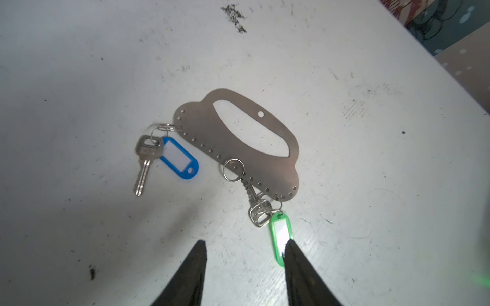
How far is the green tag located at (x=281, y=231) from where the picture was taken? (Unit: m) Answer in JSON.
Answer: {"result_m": 0.18}
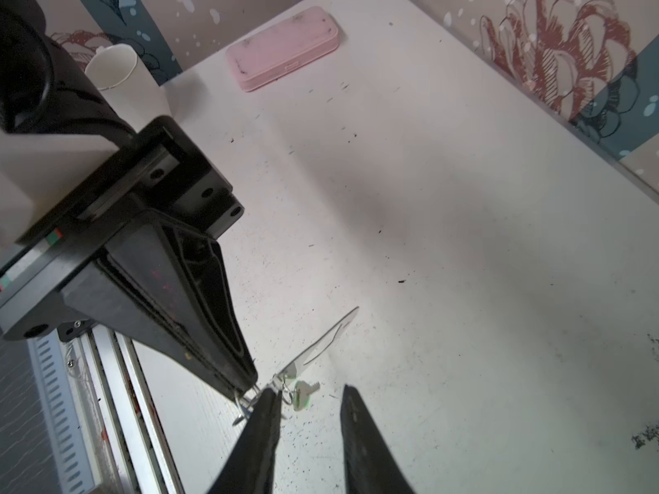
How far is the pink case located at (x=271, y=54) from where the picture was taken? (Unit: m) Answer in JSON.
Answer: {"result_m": 0.50}
